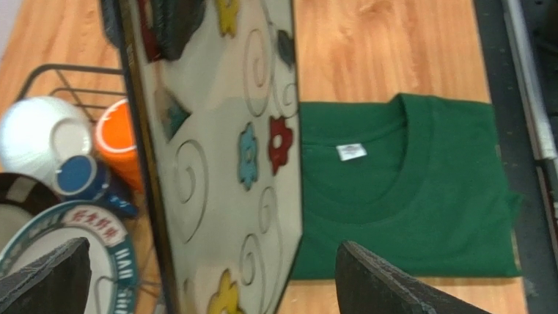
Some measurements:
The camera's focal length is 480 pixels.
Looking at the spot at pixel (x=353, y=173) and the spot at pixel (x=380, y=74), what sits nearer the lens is the spot at pixel (x=353, y=173).
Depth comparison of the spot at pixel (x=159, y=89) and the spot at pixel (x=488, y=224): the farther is the spot at pixel (x=488, y=224).
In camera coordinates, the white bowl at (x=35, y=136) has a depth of 49.4 cm.
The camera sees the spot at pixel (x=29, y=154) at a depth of 49.1 cm.
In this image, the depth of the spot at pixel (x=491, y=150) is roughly 50.6 cm.
